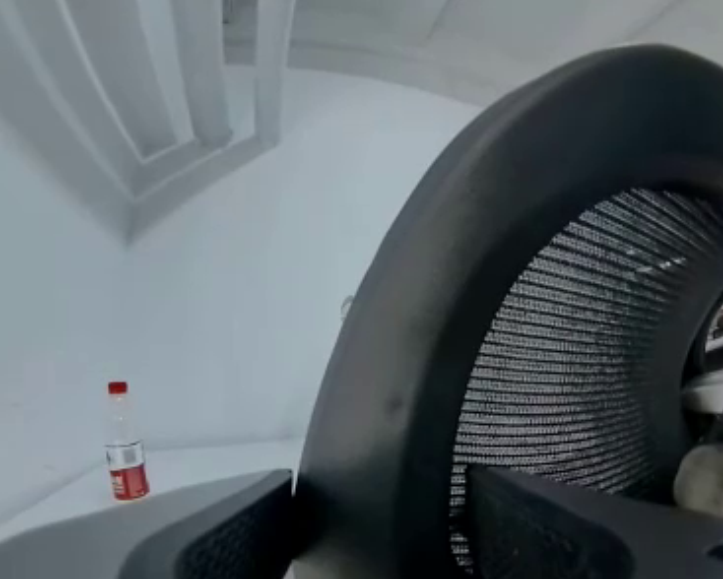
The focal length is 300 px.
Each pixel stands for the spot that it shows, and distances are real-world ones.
How long would a straight line from pixel (268,67) to pixel (239,394) be?
Answer: around 102.9 centimetres
How long would a straight line from pixel (215,130) to pixel (316,146) be?
Answer: around 39.5 centimetres
How long would a straight line from pixel (227,434) to pixel (245,361) be?
Answer: around 24.4 centimetres
